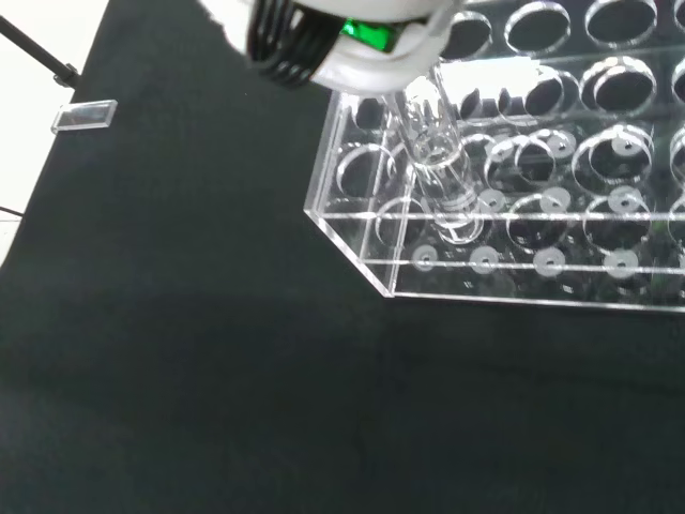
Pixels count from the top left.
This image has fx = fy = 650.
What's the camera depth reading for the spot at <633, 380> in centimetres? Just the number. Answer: 21.6
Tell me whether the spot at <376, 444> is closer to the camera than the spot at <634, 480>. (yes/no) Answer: no
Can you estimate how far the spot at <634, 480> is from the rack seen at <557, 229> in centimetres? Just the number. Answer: 9.0
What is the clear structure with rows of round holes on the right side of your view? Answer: It is a transparent rack for holding test tubes.
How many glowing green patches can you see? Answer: Just one.
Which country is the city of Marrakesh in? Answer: Marrakesh is in Morocco.
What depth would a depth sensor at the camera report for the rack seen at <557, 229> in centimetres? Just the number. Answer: 24.6
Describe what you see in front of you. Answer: I'm looking down at a black surface with a clear rack full of round holes on the right and a glass tube standing in it. A white and black device with a green patch is at the top, and a small clear rectangular piece lies near the surface's left edge.
